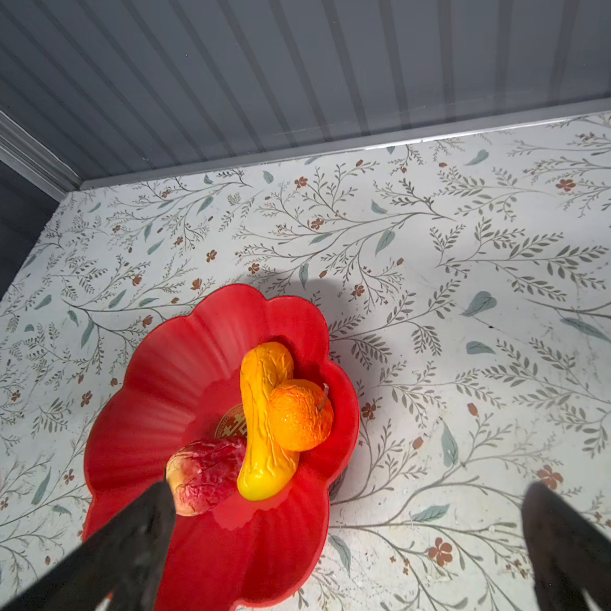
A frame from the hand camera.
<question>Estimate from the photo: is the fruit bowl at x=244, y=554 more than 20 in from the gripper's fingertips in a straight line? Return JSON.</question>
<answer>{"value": false}</answer>
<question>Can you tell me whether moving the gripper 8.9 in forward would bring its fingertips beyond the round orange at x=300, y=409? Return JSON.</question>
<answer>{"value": true}</answer>
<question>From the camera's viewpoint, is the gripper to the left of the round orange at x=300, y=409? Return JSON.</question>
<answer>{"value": false}</answer>
